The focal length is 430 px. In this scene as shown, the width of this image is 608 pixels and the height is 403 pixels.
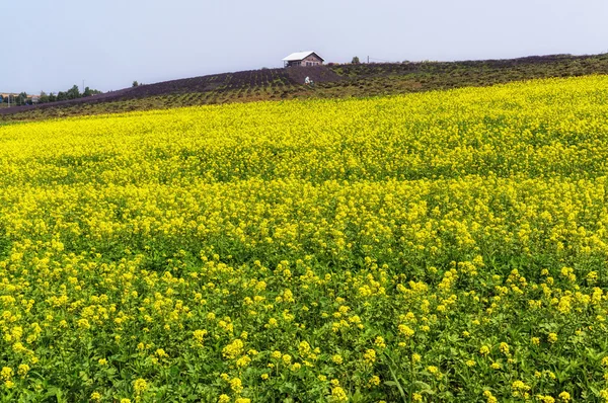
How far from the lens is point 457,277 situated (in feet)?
22.1

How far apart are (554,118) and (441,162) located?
8.08 metres

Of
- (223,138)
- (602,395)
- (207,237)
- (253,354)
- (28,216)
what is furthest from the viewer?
(223,138)

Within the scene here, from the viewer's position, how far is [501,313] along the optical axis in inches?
226

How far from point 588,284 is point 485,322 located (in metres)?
2.38

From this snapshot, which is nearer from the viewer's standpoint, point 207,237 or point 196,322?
point 196,322

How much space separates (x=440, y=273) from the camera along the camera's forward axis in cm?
711

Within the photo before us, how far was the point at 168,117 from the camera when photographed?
32.1 meters

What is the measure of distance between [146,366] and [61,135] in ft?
87.1

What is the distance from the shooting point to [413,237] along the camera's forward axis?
838cm

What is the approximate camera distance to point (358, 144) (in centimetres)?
1808

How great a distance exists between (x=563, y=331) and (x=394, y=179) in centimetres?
815

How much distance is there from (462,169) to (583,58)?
140ft

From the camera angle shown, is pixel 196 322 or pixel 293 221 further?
pixel 293 221

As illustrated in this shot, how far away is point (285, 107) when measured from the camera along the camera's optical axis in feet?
108

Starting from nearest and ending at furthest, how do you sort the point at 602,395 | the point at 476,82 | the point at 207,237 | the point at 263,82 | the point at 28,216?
the point at 602,395 < the point at 207,237 < the point at 28,216 < the point at 476,82 < the point at 263,82

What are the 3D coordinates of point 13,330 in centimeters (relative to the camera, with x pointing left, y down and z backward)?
(356, 158, -532)

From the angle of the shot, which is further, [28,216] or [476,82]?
[476,82]

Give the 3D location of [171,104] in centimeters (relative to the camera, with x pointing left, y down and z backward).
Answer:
(1437, -1051, -4712)

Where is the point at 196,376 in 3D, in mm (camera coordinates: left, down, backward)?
(1179, 1909, -4738)

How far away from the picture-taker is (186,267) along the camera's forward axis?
7816 mm

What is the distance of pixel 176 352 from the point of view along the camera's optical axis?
17.6 feet

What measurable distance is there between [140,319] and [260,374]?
211cm
